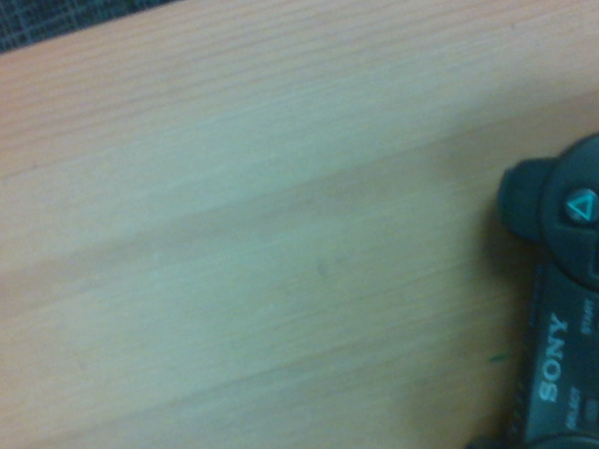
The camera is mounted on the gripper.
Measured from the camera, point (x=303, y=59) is 0.281m away.
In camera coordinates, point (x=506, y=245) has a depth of 0.278m.
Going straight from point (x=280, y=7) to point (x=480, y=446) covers 0.157m.
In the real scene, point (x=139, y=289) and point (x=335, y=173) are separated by 0.077m, point to point.
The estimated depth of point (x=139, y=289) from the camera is 0.284m.
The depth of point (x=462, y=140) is 0.278m.
